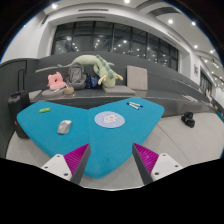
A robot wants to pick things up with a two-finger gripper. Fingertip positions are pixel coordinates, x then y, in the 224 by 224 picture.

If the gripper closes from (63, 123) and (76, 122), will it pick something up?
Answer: No

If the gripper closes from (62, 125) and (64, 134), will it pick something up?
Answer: No

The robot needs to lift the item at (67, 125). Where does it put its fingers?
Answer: [[56, 130], [70, 129]]

